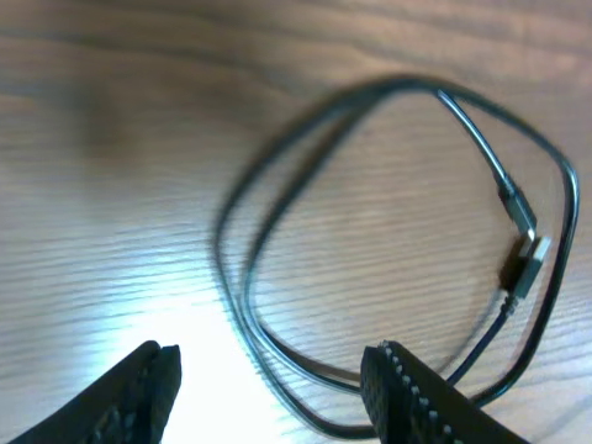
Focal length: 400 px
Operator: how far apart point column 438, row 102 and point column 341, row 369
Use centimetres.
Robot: 13.2 cm
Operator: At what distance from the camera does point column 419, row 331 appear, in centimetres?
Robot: 20.5 cm
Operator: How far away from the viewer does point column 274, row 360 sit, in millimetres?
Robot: 181 mm
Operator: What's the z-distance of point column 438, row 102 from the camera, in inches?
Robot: 7.3 in
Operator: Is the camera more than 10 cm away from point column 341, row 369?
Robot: Yes
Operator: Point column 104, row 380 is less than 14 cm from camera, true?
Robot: Yes
